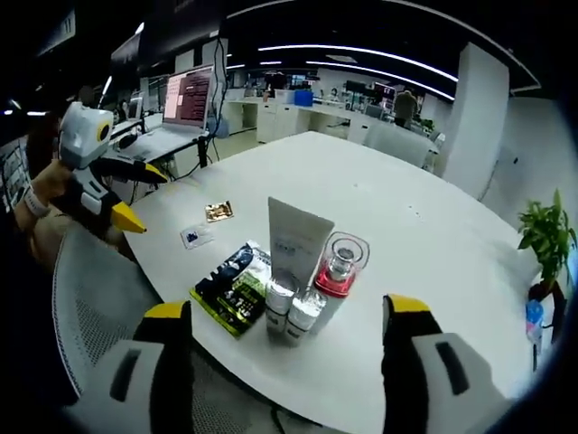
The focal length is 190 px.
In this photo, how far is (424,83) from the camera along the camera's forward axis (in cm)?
318.8

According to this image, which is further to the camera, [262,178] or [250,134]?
[250,134]

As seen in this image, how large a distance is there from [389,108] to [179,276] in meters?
4.836

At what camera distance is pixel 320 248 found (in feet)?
0.520

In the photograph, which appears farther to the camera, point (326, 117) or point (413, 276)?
point (326, 117)

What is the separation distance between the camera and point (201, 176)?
1.857 feet

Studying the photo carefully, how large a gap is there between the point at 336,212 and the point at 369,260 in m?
0.157

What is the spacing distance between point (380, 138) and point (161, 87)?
16.293 ft

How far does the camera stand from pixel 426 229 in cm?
43.8

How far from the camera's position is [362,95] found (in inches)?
151.31

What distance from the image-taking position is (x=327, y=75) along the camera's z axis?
4.605 meters

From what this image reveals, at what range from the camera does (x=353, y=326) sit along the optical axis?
0.788 ft

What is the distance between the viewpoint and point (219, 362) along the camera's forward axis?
18.6 cm

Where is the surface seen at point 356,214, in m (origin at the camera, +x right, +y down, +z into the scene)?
(0.176, -0.003, 0.464)

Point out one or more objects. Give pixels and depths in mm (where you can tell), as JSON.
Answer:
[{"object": "small clear packet", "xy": [195, 237]}, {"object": "white tube", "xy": [297, 240], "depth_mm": 164}, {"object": "white table", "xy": [425, 235], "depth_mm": 416}, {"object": "gold packet", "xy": [219, 211], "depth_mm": 437}, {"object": "pink collar", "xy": [338, 267], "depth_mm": 155}]

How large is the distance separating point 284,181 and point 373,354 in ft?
1.644

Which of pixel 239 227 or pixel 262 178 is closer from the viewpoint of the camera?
pixel 239 227

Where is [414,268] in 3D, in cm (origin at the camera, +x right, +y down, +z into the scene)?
(27.3, 11.4, 32.9)
